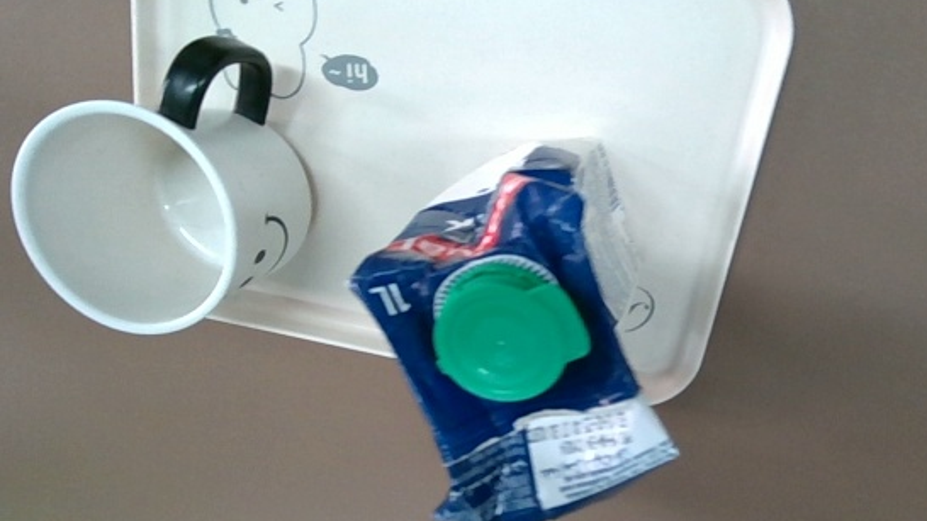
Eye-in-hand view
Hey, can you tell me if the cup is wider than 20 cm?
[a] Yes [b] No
b
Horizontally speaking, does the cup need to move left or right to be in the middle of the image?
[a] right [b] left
a
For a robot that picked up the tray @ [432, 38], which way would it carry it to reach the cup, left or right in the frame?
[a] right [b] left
b
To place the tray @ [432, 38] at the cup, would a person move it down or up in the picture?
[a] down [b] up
a
